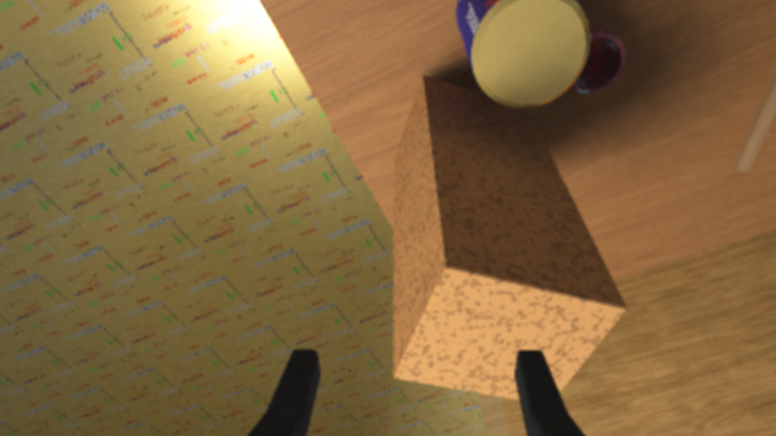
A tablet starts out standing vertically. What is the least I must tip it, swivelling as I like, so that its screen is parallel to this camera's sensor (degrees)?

55

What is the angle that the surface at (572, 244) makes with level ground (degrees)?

90

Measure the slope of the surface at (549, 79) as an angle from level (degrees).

0

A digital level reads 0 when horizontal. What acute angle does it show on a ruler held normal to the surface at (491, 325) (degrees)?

90

